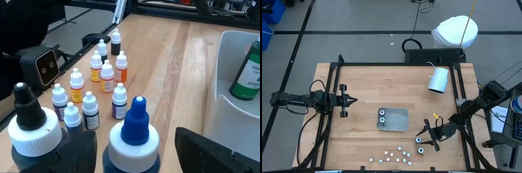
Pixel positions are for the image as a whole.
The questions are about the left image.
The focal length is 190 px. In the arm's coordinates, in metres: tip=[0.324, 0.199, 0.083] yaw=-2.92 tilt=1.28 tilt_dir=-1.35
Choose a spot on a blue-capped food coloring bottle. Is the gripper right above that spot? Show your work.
Blue-capped food coloring bottle: at (132, 143)
Spot straight below the gripper: (137, 134)
Gap right in the image ≈ -0.004 m
Gap up in the image ≈ -0.011 m
Image right, in the arm's axes = (cos(yaw), sin(yaw)) = (cos(-2.92), sin(-2.92)) = (-0.976, -0.220)
Image up, in the arm's axes = (-sin(yaw), cos(yaw)) = (0.220, -0.976)
Move = gap right * image right + gap up * image up = -0.004 * (-0.976, -0.220) + (-0.011) * (0.220, -0.976) = (0.001, 0.012) m
Goal = tip + move = (0.324, 0.199) + (0.001, 0.012) = (0.325, 0.211) m
Distance to move = sqrt(0.001^2 + 0.012^2) = 0.012 m
Lined up (within 0.02 m)? 0.012 < 0.02, so yes
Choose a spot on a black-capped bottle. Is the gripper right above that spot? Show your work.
Black-capped bottle: at (32, 126)
Spot straight below the gripper: (137, 134)
Gap right in the image ≈ -0.057 m
Gap up in the image ≈ -0.002 m
Image right, in the arm's axes = (cos(yaw), sin(yaw)) = (cos(-2.92), sin(-2.92)) = (-0.976, -0.220)
Image up, in the arm's axes = (-sin(yaw), cos(yaw)) = (0.220, -0.976)
Move = gap right * image right + gap up * image up = -0.057 * (-0.976, -0.220) + (-0.002) * (0.220, -0.976) = (0.055, 0.014) m
Goal = tip + move = (0.324, 0.199) + (0.055, 0.014) = (0.379, 0.213) m
Distance to move = sqrt(0.055^2 + 0.014^2) = 0.057 m
Lined up (within 0.02 m)? 0.057 >= 0.02, so no
